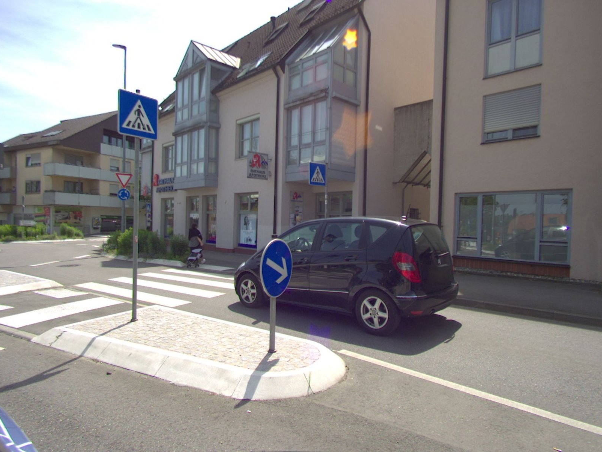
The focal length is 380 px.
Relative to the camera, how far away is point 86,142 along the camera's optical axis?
38713mm

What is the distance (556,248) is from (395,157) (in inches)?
286

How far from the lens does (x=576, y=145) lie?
9.42m

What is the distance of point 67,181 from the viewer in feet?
127

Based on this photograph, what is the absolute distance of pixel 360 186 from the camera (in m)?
14.3

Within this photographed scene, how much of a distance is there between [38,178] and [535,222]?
146 ft

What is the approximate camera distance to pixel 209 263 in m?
14.2

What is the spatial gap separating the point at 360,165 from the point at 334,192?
5.06ft

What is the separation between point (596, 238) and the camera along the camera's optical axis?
9.11m

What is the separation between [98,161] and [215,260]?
107ft

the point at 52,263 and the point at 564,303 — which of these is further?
the point at 52,263

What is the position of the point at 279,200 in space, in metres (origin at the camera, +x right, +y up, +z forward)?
(-0.84, 0.98, 14.88)

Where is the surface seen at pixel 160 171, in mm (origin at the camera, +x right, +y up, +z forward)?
(-8758, 3301, 23148)

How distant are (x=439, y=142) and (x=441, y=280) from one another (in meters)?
10.7

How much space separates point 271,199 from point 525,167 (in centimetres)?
881

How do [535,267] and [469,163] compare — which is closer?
[535,267]

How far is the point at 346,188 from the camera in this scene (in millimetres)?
14632

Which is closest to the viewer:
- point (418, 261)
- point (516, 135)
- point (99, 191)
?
point (418, 261)

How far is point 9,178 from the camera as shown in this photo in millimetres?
39940

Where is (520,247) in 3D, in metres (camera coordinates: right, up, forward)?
(5.97, -0.57, 10.40)

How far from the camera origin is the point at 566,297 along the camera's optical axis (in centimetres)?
697

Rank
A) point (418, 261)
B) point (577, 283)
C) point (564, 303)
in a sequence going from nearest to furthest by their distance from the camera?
1. point (418, 261)
2. point (564, 303)
3. point (577, 283)

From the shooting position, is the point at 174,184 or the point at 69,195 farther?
the point at 69,195
